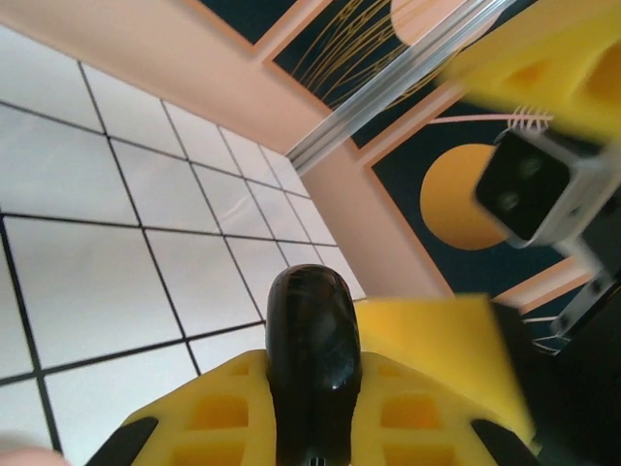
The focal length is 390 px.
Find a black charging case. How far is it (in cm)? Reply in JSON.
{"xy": [312, 320], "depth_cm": 7.6}
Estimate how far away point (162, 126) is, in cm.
42.8
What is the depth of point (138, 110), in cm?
40.9
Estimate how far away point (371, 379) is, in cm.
7.7
